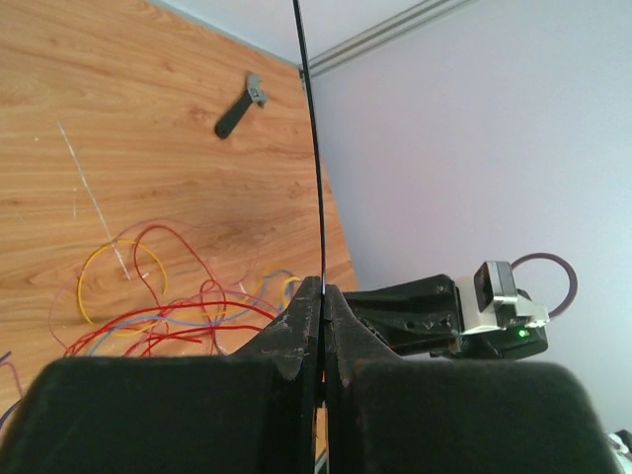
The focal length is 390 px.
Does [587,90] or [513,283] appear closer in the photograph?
[513,283]

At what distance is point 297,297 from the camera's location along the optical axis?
12.2 cm

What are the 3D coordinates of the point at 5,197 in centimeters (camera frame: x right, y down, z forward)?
(-26.6, -3.7, 32.0)

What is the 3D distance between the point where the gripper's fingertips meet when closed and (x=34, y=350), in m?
0.297

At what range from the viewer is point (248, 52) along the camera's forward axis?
2.312 feet

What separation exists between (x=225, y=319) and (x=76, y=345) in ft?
0.625

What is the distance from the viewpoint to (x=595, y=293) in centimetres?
72.4

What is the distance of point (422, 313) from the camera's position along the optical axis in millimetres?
391

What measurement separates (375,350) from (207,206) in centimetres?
47.8

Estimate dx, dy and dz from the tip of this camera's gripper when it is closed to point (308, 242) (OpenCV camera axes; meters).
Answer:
(-0.025, -0.015, 0.589)

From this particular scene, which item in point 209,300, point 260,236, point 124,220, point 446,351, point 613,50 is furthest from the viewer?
point 613,50

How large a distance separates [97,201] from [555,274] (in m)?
0.783

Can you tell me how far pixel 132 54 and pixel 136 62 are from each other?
1.0cm

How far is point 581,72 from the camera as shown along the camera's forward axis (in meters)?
0.690

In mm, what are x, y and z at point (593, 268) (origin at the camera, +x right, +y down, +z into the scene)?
(514, 52, 720)

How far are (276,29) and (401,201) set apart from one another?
1.418ft

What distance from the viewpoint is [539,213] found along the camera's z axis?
0.748m

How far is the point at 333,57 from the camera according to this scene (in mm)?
877

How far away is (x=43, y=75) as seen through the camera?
37.0 cm

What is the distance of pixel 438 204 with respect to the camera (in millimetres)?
831

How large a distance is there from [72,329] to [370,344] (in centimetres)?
35.2

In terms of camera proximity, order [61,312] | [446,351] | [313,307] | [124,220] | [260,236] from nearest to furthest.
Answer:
[313,307]
[61,312]
[446,351]
[124,220]
[260,236]

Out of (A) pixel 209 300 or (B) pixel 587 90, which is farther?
(B) pixel 587 90

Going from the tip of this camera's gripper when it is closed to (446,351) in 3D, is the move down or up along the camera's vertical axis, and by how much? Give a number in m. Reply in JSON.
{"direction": "down", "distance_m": 0.091}

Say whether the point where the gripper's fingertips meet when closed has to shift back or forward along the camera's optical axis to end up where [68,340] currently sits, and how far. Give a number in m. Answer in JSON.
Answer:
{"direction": "forward", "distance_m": 0.188}

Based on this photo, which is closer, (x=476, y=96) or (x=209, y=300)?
(x=209, y=300)

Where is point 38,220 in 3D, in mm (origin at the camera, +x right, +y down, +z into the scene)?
(-252, -18, 337)
